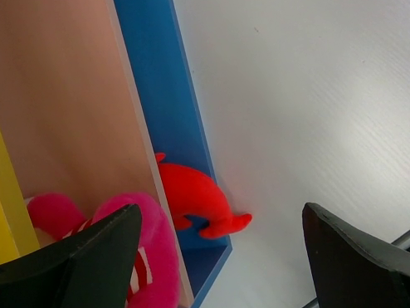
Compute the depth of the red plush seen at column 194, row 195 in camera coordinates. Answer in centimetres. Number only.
35.3

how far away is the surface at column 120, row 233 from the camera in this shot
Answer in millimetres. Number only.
120

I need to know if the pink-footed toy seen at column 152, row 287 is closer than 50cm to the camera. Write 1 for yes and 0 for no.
1

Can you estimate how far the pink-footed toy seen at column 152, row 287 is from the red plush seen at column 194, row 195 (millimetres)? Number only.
141

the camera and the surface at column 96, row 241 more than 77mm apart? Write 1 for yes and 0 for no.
1

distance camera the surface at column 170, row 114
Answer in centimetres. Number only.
40.0

